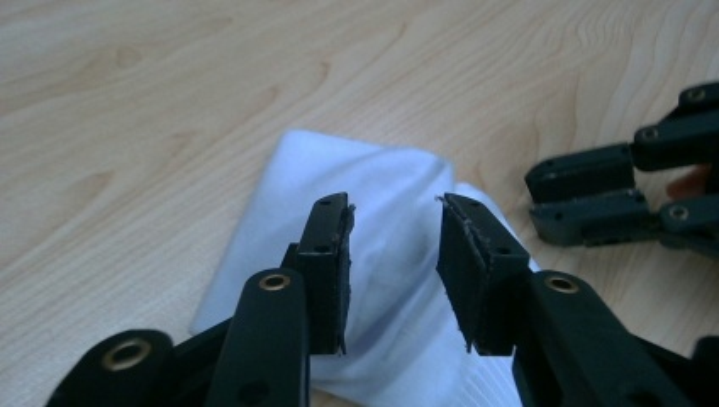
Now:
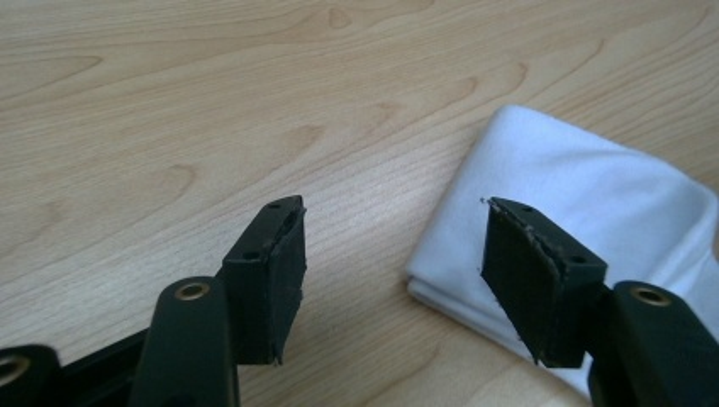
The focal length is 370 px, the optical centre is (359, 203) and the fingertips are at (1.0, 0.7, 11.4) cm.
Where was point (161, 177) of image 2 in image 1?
out of view
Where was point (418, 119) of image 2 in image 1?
[215, 140]
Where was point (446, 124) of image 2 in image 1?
[246, 138]
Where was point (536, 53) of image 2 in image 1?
[338, 49]
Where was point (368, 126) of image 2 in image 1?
[162, 159]
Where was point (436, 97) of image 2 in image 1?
[235, 114]
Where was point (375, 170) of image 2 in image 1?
[171, 202]
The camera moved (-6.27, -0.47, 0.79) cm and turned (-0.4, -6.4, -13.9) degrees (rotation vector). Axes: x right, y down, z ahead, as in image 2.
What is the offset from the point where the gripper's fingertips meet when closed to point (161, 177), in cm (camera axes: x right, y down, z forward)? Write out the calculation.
Match in image 1: out of view, so can't triangulate
Depth ≈ 13.0 cm
Right of the camera = (x - centre x) · depth / focal length = (161 - 359) · 13.0 / 370 = -7.0 cm
Down from the camera = (y - centre y) · depth / focal length = (177 - 203) · 13.0 / 370 = -0.9 cm
Offset = (right, down, depth) - fingertips = (-7.0, -0.9, 13.0) - (1.0, 0.7, 11.4) = (-8.0, -1.6, 1.6) cm
Between the fingers? no
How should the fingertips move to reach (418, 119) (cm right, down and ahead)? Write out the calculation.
Match in image 1: (215, 140)
Lens distortion: small
Corrected for the turn = (215, 140) rotated by (0.4, 6.4, 13.9) degrees = (279, 113)
Parallax in x = 279 - 418 = -139 px
Pixels from centre = 279 - 359 = -80 px
Depth = (focal length · move right - pixels from centre · move ahead) / parallax = (370 · (-6.27) - (-80) · 0.79) / (-139) = (-2319.9 - (-63.2)) / (-139) = -2256.7 / (-139) = 16.2 cm
Right of the camera = (x - centre x) · depth / focal length = (418 - 359) · 16.2 / 370 = 2.6 cm
Down from the camera = (y - centre y) · depth / focal length = (119 - 203) · 16.2 / 370 = -3.7 cm
Offset = (right, down, depth) - fingertips = (2.6, -3.7, 16.2) - (1.0, 0.7, 11.4) = (1.6, -4.4, 4.8) cm
Between the fingers? no
